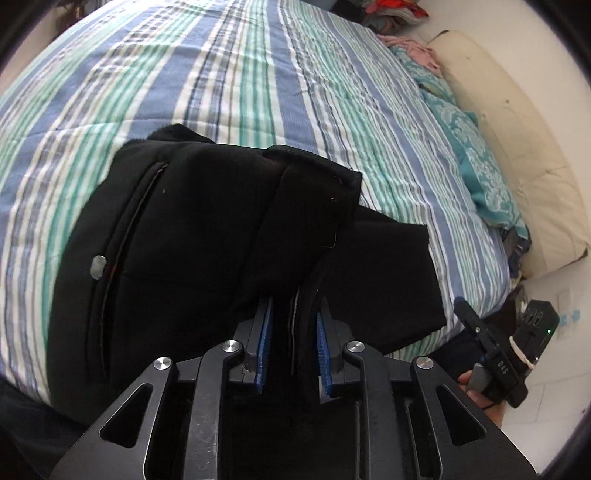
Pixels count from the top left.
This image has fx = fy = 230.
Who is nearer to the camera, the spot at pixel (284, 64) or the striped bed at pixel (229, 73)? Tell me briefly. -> The nearer one is the striped bed at pixel (229, 73).
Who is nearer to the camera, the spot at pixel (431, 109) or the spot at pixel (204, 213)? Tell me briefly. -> The nearer one is the spot at pixel (204, 213).
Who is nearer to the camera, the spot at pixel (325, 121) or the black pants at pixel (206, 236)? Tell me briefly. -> The nearer one is the black pants at pixel (206, 236).
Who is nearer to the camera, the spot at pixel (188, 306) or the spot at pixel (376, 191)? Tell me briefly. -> The nearer one is the spot at pixel (188, 306).
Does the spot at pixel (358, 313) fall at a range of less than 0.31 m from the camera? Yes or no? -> Yes
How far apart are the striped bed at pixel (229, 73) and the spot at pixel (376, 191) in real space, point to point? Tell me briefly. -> Roughly 0.312 m.
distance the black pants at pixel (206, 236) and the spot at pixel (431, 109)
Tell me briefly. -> About 1.027 m.
